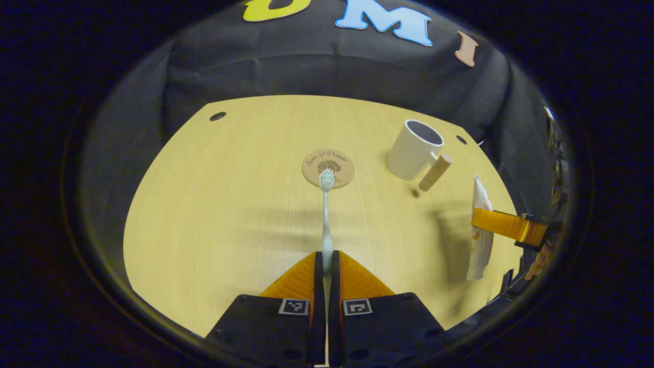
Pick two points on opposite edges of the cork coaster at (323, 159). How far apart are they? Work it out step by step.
Actual size ~ 10.1 cm
Edge pixels: (302, 165), (353, 170)
Apparent size = sqrt((353 - 302)**2 + (170 - 165)**2) = 51 px
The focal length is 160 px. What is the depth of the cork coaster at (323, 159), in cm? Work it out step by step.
Distance = focal length * actual size / apparent size = 160 * 10.1 / 51 = 31.7 cm
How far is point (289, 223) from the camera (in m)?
0.242
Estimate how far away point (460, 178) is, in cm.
33.9
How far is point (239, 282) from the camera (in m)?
0.173
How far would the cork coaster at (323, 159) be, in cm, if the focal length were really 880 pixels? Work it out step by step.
Distance = focal length * actual size / apparent size = 880 * 10.1 / 51 = 174.3 cm
